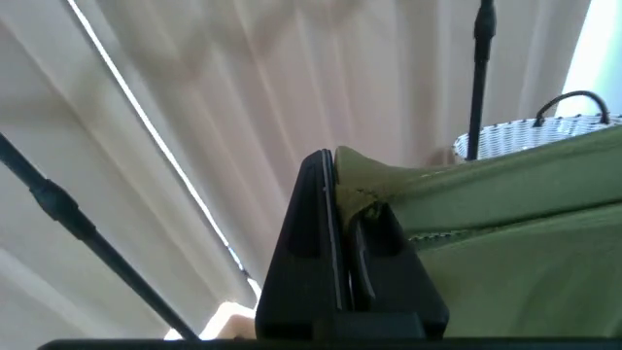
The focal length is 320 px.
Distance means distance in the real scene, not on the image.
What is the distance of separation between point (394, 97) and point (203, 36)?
51.7 centimetres

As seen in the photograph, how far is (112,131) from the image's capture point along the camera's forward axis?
0.650m

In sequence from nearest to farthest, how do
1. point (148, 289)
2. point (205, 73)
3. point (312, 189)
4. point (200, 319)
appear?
point (312, 189)
point (148, 289)
point (205, 73)
point (200, 319)

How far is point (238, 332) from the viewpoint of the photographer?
3.437 feet

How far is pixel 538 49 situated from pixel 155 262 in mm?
1341

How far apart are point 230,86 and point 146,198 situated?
1.183 ft

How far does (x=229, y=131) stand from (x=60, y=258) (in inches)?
19.77

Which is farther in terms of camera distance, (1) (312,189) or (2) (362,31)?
(2) (362,31)

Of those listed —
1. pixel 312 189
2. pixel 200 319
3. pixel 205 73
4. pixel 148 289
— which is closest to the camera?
pixel 312 189

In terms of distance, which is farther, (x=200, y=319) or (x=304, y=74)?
(x=200, y=319)

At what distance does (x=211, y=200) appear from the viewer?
2.641 feet

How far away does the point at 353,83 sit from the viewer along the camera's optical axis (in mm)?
836

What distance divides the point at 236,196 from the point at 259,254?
0.763 ft

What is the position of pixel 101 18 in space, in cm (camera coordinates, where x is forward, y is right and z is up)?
(52.2, -33.6, 25.2)

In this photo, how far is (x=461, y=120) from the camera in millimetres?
1048

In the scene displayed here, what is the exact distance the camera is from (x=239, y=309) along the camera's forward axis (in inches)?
43.14

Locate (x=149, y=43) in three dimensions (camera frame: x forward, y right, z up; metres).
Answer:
(0.598, -0.296, 0.243)

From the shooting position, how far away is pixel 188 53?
2.099ft

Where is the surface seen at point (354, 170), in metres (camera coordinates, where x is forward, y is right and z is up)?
(0.115, 0.017, 0.001)

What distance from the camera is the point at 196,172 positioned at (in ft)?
2.462

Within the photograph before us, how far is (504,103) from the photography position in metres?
1.098

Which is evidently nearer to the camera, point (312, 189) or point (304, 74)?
point (312, 189)
